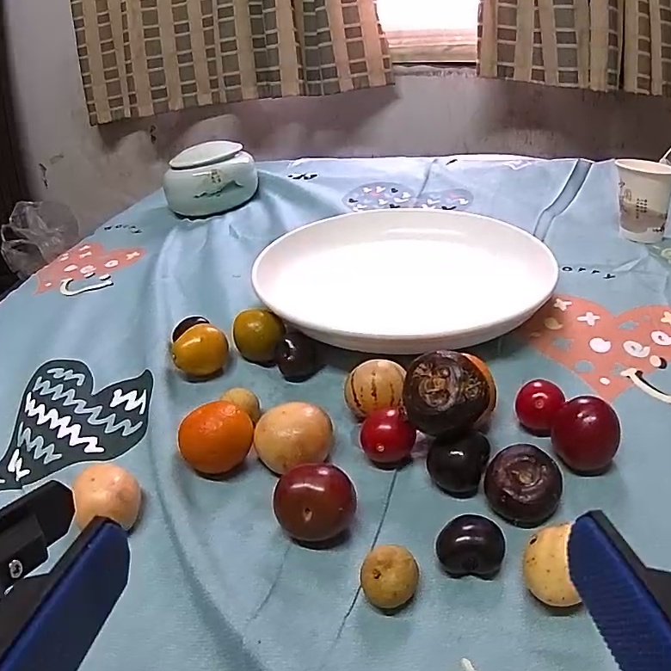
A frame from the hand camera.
> If the pale yellow fruit @ (548,568) started tipping sideways toward the small yellow fruit @ (389,578), which side of the pale yellow fruit @ (548,568), right or left as the camera sees it, would need a brace?
left
> Measuring x from the photo's centre, increasing to the left, is the paper cup's horizontal error positive or negative?
negative
> If the paper cup and the small yellow fruit @ (389,578) were accidentally swapped, on which side of the paper cup would the small yellow fruit @ (389,578) then be, right or left?
right
> Suppose the gripper picks items starting from the bottom of the frame and working up. Which of the dark red plum or the paper cup does it pick first?
the dark red plum
> If the true camera distance of the paper cup were mistakenly recorded as the distance of the dark red plum, would the recorded value for the dark red plum be too high or too low?
too high
